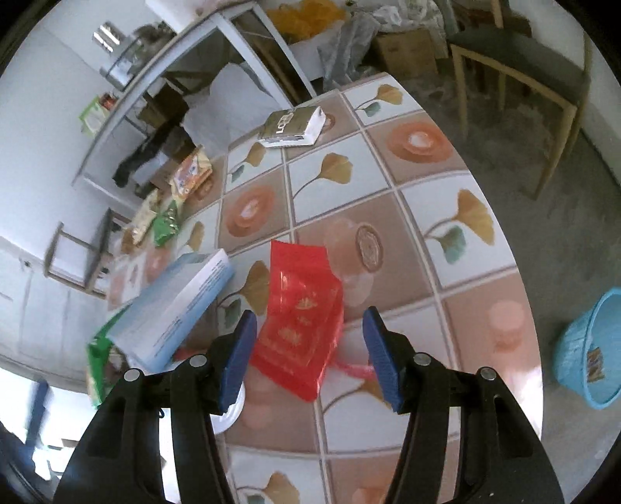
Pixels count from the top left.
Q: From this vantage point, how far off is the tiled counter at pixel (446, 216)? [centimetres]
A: Roughly 16.0 cm
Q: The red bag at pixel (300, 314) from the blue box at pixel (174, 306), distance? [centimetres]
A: Roughly 9.8 cm
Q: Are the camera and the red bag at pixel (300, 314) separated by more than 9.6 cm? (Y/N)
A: Y
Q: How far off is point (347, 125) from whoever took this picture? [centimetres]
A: Roughly 25.1 cm
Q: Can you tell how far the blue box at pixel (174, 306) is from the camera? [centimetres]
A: Roughly 16.1 cm
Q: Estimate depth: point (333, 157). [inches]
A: Roughly 9.3 in
